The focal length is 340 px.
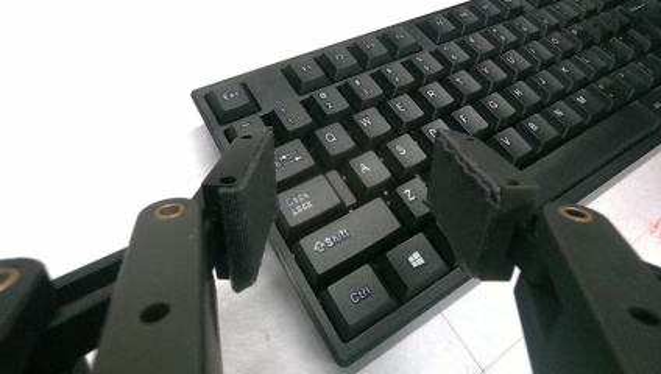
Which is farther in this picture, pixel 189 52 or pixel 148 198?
pixel 189 52

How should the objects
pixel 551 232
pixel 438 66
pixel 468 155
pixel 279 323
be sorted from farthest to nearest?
pixel 438 66
pixel 279 323
pixel 468 155
pixel 551 232

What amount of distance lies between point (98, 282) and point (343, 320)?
69mm

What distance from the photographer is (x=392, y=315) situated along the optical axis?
0.113m

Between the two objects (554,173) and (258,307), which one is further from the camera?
(554,173)

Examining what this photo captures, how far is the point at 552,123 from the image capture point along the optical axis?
0.163m

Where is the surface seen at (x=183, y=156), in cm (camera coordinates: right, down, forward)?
(-6.6, -1.4, 15.1)

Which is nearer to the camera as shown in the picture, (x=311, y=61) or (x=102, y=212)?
(x=102, y=212)

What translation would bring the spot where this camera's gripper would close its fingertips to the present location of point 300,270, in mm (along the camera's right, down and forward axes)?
(-15, 33, 8)

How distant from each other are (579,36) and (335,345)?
0.217 metres

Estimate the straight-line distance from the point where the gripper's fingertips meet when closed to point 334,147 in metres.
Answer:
0.032

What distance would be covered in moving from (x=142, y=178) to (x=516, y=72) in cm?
18.7

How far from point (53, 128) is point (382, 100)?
149mm

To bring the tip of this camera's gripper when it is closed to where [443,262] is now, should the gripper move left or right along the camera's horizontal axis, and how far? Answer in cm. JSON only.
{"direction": "right", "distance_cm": 3.7}

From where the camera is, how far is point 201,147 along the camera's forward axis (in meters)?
0.155

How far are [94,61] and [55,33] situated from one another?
3.2 centimetres

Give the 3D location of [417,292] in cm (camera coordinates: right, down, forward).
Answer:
(3.0, 3.6, 11.7)

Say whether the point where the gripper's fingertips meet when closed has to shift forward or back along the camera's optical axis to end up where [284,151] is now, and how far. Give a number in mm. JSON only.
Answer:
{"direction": "forward", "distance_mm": 27}

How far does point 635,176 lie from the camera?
0.174 metres

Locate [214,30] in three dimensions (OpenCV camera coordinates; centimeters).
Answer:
(-6.7, -9.1, 19.5)

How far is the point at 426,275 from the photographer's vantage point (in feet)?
0.384

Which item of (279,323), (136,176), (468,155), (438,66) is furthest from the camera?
(438,66)

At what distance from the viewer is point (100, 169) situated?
5.64 inches

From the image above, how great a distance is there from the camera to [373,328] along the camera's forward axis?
0.362 feet

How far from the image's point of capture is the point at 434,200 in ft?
0.339

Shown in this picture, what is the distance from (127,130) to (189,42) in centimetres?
6.5

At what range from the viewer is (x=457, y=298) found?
0.132 meters
